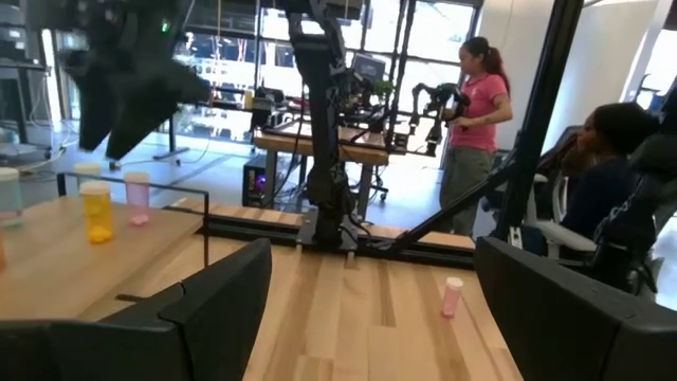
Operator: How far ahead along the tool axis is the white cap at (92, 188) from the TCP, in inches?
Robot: 9 in
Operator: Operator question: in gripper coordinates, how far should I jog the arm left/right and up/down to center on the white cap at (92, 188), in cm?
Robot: left by 26 cm, then down by 6 cm
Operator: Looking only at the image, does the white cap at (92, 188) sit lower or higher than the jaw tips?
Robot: higher
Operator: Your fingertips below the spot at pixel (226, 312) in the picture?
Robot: no
